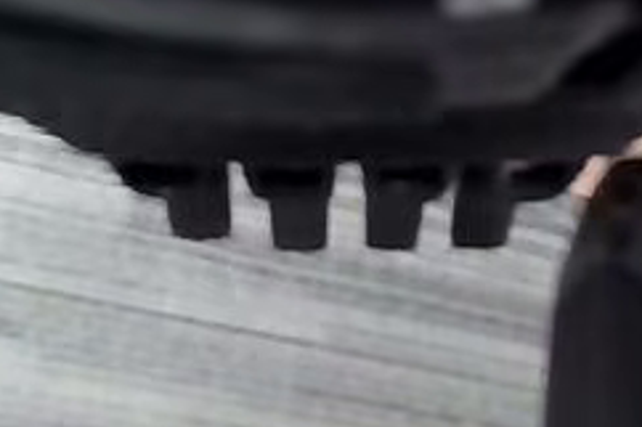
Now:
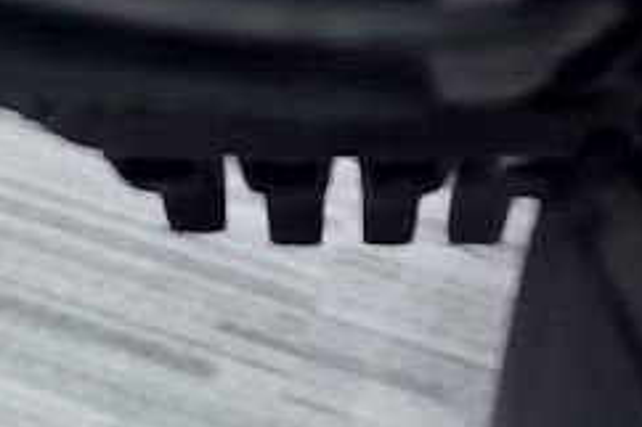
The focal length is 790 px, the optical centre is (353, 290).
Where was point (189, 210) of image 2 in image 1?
on the gripper
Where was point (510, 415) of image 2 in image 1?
on the gripper
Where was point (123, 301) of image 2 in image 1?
out of view
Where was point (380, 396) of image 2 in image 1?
out of view
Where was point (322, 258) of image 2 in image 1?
out of view
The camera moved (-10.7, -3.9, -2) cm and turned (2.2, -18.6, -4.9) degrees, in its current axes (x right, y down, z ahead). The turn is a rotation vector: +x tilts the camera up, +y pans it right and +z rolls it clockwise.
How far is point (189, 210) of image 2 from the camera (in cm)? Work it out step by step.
Same point in image 1: it moves with the camera, so can't triangulate
Depth ~ 10.1 cm
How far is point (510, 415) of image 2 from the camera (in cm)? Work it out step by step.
Same point in image 1: it moves with the camera, so can't triangulate
Depth ~ 7.5 cm
